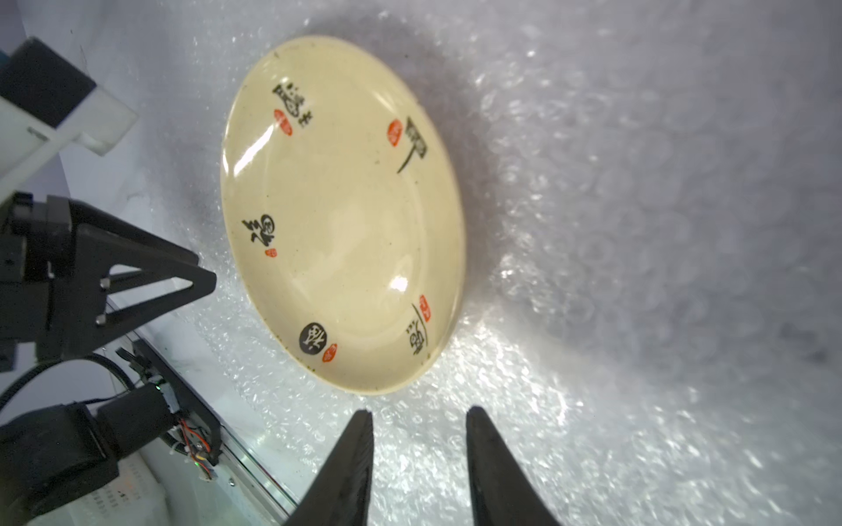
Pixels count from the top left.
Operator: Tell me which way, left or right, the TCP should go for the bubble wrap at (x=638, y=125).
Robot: right
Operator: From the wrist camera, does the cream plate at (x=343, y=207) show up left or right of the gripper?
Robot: left
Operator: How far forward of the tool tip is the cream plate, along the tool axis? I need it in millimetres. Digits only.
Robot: 76
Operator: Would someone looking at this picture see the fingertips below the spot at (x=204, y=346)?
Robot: yes
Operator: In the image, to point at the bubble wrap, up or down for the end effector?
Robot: up
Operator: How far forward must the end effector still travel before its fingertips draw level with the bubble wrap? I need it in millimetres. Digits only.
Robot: 31
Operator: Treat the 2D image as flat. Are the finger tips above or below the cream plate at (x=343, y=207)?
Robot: below
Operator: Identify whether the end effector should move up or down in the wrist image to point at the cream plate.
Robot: up
